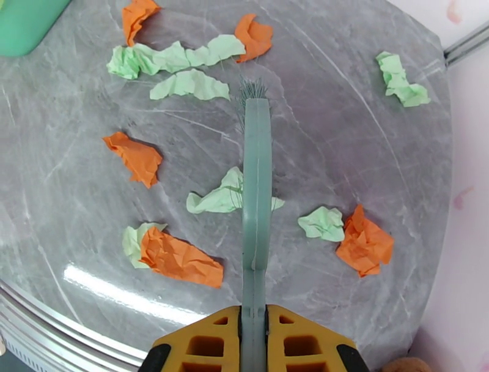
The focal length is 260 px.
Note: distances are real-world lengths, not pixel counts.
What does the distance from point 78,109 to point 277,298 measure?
0.351 meters

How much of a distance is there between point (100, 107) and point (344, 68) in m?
0.339

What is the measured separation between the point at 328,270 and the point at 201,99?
10.22 inches

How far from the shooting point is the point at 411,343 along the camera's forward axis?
1.027ft

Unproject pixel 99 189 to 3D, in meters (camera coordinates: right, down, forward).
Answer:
(-0.180, 0.003, 0.268)

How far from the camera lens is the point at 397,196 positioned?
323mm

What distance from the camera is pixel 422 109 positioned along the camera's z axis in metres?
0.349

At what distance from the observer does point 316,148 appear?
12.20 inches

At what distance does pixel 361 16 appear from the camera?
1.141 ft

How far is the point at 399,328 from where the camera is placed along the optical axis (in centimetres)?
31.0

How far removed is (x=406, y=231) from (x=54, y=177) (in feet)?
1.612

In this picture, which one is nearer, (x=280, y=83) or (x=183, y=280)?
(x=183, y=280)

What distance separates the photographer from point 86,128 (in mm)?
269

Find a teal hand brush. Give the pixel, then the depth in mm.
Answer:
(257,183), 85 mm

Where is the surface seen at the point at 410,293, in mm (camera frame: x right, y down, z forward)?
(248, 165, 317)

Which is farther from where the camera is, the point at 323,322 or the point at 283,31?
the point at 283,31

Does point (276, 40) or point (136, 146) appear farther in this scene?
point (276, 40)

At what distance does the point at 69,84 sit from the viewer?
0.880 feet
